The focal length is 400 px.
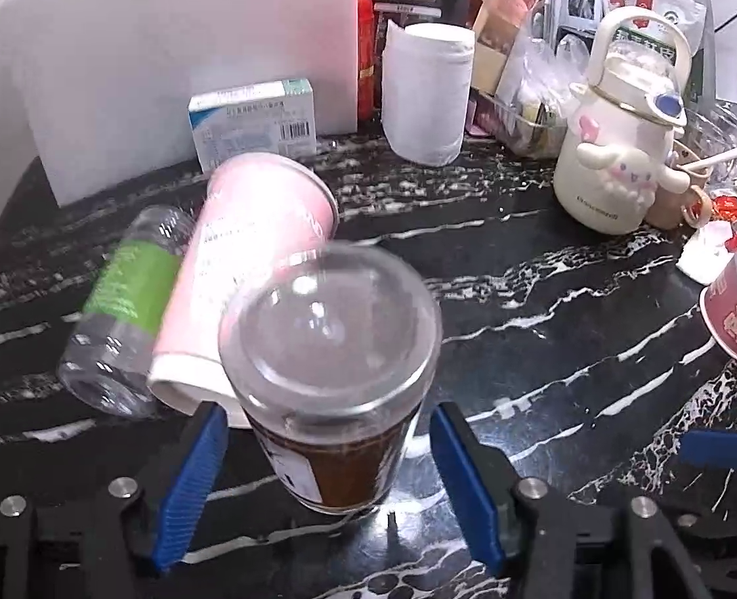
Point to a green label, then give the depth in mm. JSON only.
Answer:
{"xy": [127, 310], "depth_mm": 184}

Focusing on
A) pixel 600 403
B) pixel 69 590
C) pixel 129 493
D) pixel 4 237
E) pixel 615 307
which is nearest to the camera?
pixel 129 493

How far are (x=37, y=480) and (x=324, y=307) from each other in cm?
22.1

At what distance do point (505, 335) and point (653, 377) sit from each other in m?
0.120

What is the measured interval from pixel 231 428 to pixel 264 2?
0.356 metres

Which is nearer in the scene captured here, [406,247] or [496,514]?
[496,514]

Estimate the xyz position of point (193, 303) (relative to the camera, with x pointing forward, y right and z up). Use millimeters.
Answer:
(174, -80, -2)

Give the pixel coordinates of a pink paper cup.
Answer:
[245, 271]

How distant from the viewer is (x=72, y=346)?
169 millimetres

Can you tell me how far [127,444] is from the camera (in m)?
0.189

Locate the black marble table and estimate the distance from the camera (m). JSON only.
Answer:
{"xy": [566, 350], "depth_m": 0.245}

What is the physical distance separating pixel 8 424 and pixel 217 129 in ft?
1.031

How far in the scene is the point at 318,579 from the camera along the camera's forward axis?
6.06 inches

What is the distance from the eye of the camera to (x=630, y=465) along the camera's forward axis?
190 mm

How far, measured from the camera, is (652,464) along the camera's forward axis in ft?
0.618

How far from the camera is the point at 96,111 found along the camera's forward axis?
0.303 metres

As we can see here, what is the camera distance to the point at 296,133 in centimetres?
37.1

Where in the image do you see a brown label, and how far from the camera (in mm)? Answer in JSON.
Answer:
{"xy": [359, 471], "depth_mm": 116}

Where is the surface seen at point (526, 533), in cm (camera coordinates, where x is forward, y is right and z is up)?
(6.7, 3.3, -4.7)

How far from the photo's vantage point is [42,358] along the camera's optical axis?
0.724ft

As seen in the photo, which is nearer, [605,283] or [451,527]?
[451,527]
